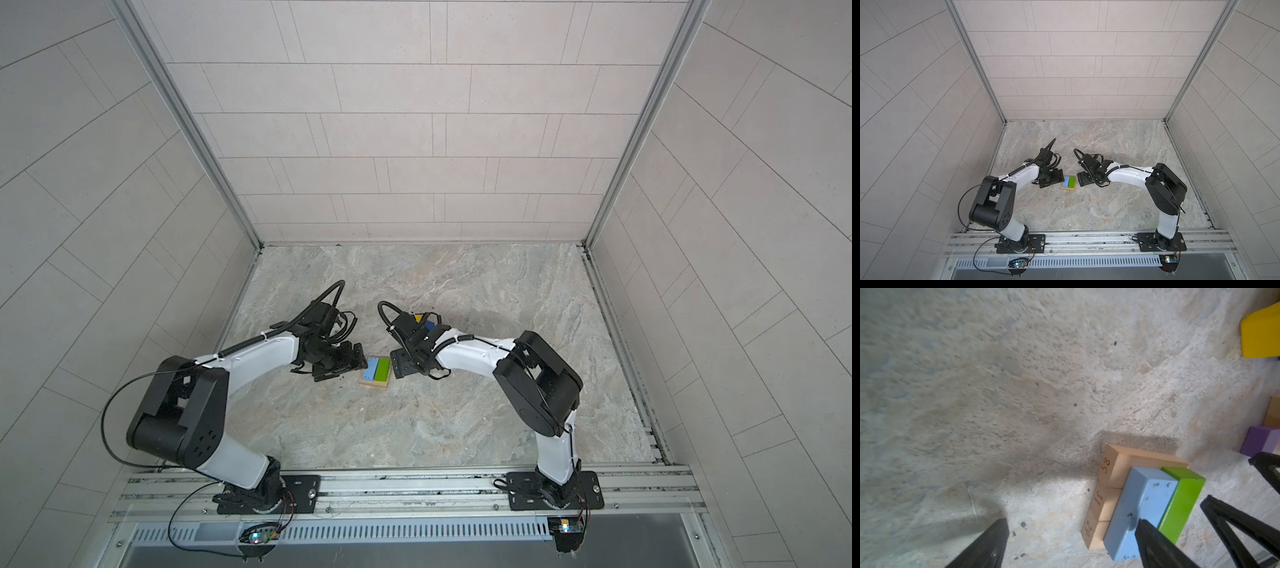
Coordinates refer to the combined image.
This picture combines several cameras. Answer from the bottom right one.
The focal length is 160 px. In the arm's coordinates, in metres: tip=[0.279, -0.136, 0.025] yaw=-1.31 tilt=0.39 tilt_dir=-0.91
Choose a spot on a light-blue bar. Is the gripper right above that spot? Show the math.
Light-blue bar: pixel (1140, 510)
Going straight down, the gripper lands at: (1060, 504)
Error right in the picture ≈ 0.041 m
Error up in the picture ≈ 0.007 m, ignoring height (the point only appears below the landing spot because of the viewpoint)
Picture right, in the arm's axes = (cos(yaw), sin(yaw)) = (cos(-1.31), sin(-1.31)) = (0.258, -0.966)
Picture up, in the arm's axes = (-sin(yaw), cos(yaw)) = (0.966, 0.258)
Move = error right × picture right + error up × picture up = 0.041 × (0.258, -0.966) + 0.007 × (0.966, 0.258) = (0.017, -0.038) m
New position = tip + move = (0.279, -0.136) + (0.017, -0.038) = (0.296, -0.174) m
Length of the move = √(0.017² + (-0.038)²) = 0.042 m
Lined up (within 0.02 m)? 0.042 ≥ 0.02, so no
